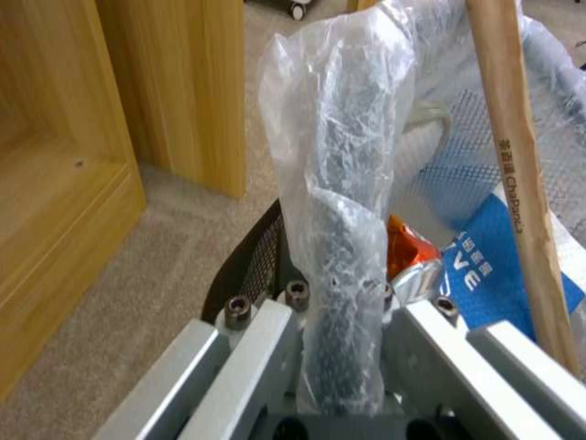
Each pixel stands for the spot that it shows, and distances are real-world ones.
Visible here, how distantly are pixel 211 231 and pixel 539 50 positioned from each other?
520mm

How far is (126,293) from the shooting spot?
19.00 inches

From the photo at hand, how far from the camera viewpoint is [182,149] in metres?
0.60

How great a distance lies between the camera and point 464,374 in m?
0.07

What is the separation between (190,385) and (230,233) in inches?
20.12

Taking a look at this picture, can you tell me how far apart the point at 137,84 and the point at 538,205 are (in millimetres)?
608

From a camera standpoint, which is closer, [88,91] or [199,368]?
[199,368]

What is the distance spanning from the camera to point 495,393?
63 millimetres

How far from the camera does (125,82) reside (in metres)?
0.56

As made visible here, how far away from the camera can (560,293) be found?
13.6cm

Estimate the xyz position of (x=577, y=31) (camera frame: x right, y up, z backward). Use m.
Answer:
(1.565, 0.784, -1.608)

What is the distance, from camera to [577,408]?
6.0 centimetres

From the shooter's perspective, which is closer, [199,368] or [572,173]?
[199,368]

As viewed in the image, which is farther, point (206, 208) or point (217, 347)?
point (206, 208)

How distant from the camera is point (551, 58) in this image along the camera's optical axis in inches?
5.14

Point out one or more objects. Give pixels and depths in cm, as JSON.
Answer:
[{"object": "stick", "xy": [519, 184], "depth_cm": 12.6}]

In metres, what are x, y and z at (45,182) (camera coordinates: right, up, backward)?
(-0.394, 0.048, -0.469)

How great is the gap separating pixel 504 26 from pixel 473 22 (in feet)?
0.03
